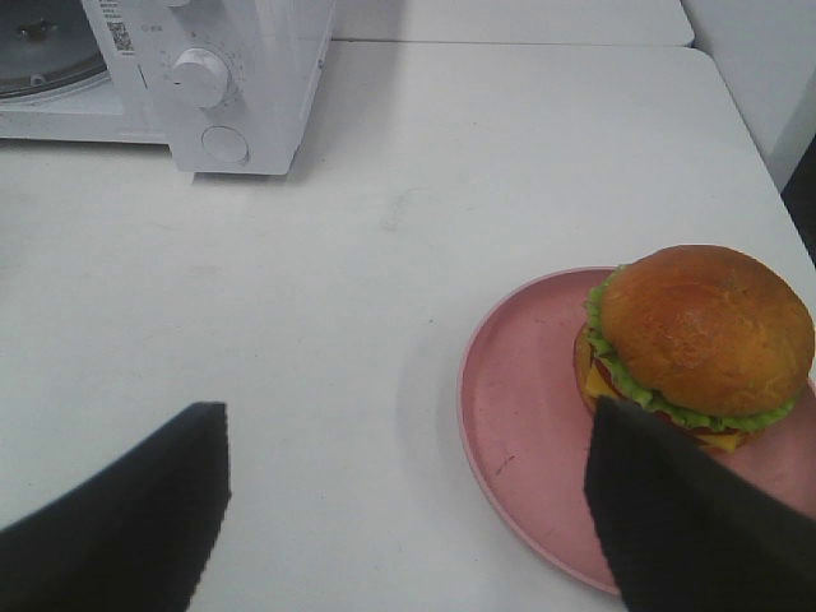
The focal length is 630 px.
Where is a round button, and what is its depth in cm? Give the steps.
Pixel: (225, 143)
Edge pixels: (203, 144), (246, 144)
Apparent span = 246 - 203 = 43 px
True span ≈ 3.4 cm
Distance from the camera = focal length × true span / apparent span = 630 × 3.4 / 43 = 49.8 cm
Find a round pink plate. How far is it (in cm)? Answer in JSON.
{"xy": [525, 421], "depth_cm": 38.8}
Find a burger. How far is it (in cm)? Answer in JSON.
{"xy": [695, 334], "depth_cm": 32.1}
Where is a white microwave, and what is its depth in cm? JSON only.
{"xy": [211, 79], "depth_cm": 44.0}
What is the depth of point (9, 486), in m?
0.372
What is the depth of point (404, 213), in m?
0.515
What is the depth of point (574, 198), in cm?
52.5
